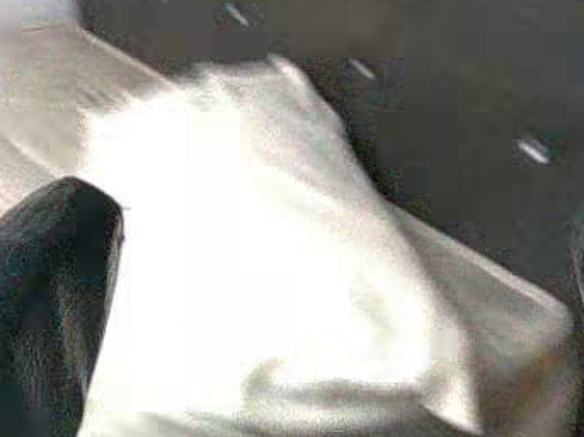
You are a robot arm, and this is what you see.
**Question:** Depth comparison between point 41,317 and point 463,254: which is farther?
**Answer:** Point 463,254

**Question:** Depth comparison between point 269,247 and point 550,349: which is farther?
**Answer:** Point 550,349

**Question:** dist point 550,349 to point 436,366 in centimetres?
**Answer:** 22.9 centimeters

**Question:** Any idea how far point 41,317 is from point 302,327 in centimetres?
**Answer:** 45.1 centimeters

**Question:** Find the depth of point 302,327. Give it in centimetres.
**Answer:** 51.8 centimeters

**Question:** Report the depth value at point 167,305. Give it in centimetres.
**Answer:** 54.0 centimeters

